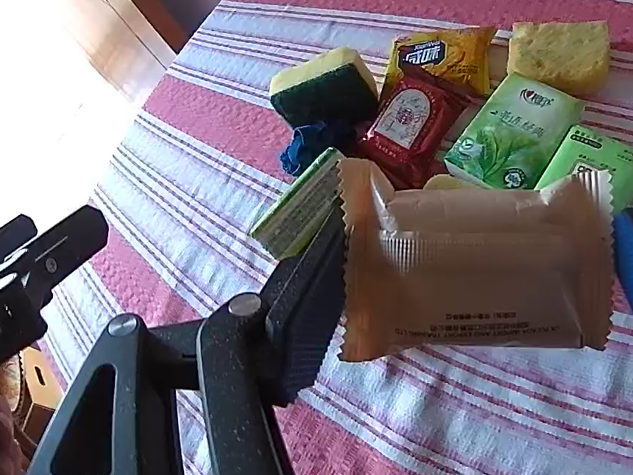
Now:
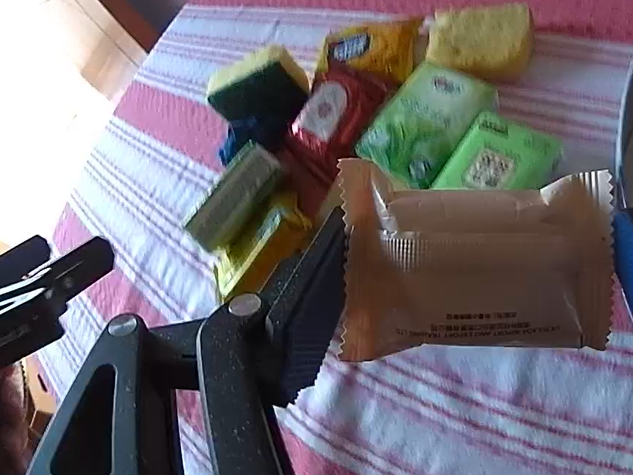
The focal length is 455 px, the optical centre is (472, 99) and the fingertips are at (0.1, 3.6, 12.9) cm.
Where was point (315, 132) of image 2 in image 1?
[395, 139]
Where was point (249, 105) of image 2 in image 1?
[316, 108]
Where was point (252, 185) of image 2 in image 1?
[333, 192]
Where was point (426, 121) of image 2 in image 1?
[518, 132]
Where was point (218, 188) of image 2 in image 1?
[292, 193]
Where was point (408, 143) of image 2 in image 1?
[502, 154]
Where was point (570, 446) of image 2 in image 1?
out of view
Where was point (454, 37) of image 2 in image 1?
[536, 49]
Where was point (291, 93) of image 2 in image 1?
[361, 98]
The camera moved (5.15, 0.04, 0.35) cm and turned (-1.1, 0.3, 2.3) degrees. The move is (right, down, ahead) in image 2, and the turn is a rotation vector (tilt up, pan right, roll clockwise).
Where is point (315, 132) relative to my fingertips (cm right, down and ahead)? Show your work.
Same point in image 1: (395, 139)
Lens distortion: too large to triangulate
Estimated depth ~ 28.4 cm
Right of the camera ~ -10.2 cm
Down from the camera ~ 2.2 cm
From the fingertips = (right, down, depth) - fingertips = (-10.2, 2.2, 28.4) - (0.1, 3.6, 12.9) = (-10.3, -1.4, 15.5) cm
Between the fingers? no
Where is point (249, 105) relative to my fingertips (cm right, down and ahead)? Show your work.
Same point in image 1: (316, 108)
Lens distortion: too large to triangulate
Estimated depth ~ 31.0 cm
Right of the camera ~ -16.6 cm
Down from the camera ~ 0.4 cm
From the fingertips = (right, down, depth) - fingertips = (-16.6, 0.4, 31.0) - (0.1, 3.6, 12.9) = (-16.7, -3.2, 18.1) cm
Between the fingers? no
